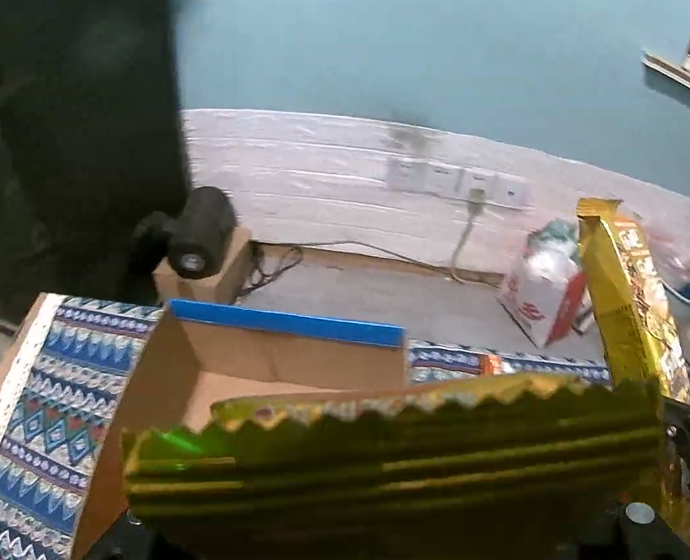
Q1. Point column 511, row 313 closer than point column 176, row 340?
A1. nope

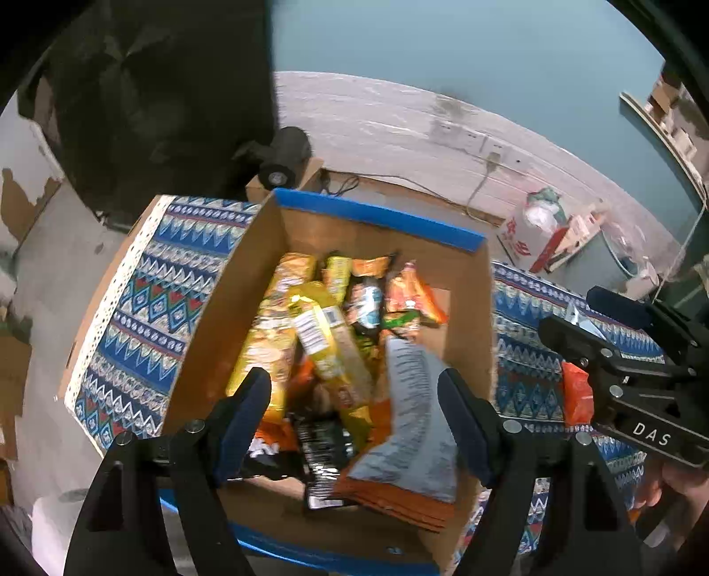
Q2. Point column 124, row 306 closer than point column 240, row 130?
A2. yep

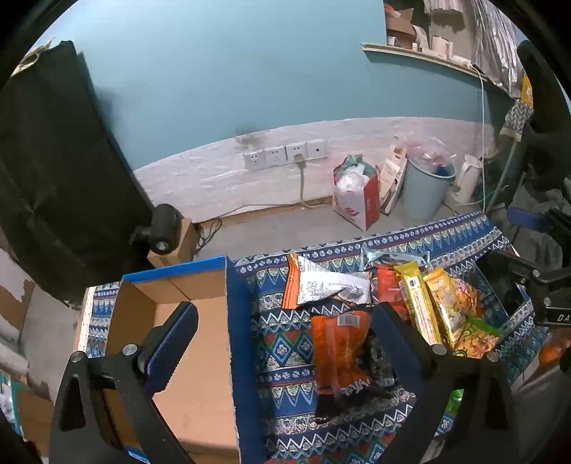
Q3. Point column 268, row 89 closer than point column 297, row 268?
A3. nope

